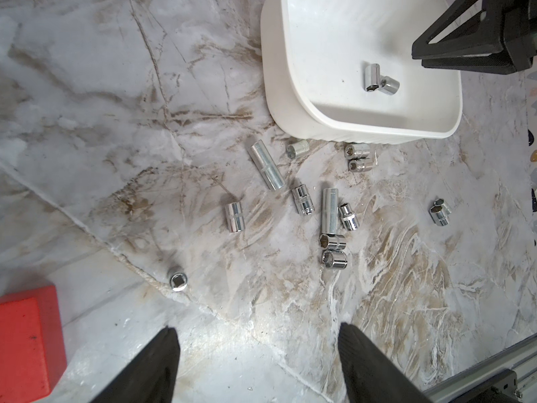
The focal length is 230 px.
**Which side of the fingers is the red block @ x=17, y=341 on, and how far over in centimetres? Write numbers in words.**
Left: fourteen centimetres

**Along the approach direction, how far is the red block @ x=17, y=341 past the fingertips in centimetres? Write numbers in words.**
Two centimetres

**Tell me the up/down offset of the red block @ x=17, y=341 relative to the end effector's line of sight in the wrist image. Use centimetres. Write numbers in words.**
Down: three centimetres

